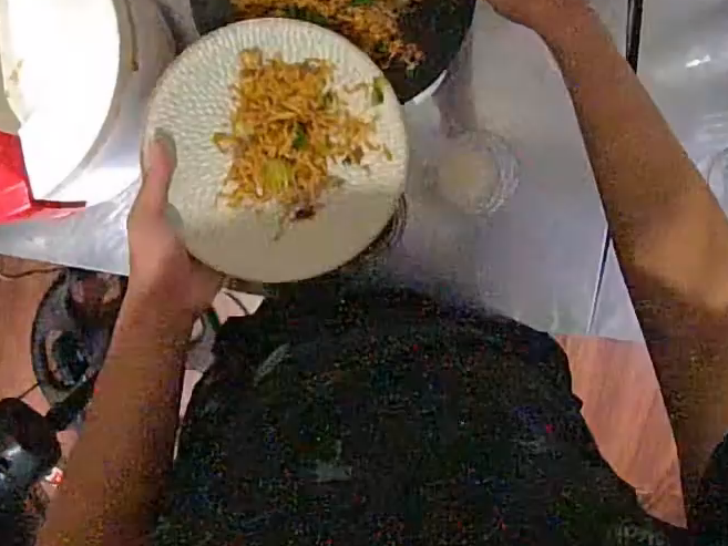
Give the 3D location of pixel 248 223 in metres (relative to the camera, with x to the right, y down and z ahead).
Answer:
(-0.092, -0.039, 0.534)

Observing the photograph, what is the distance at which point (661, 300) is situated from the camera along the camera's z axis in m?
0.41

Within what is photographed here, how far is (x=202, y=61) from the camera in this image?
52.4 centimetres

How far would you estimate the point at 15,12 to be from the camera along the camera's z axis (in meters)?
0.45

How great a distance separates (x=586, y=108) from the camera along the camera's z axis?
1.450 ft

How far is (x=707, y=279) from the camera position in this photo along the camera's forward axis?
386 millimetres

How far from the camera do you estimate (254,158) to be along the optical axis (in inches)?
20.35

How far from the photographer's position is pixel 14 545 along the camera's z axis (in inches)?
28.03

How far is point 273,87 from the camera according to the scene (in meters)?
0.52

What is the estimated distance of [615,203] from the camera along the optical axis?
434 mm
